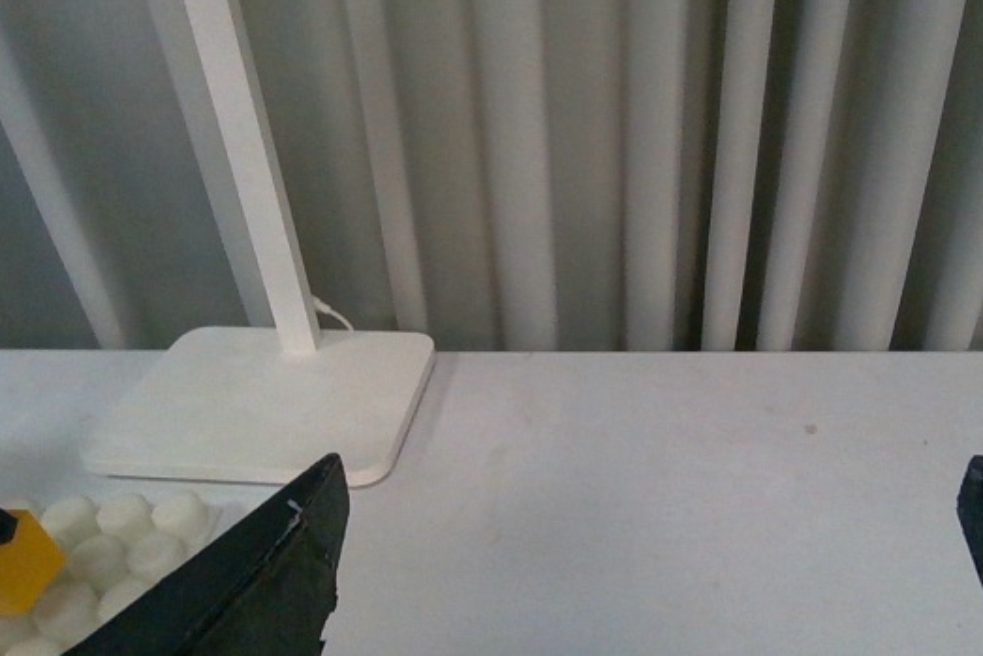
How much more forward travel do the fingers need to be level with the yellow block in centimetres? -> 16 cm
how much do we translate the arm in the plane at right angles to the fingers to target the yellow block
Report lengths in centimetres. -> left by 27 cm; down by 21 cm
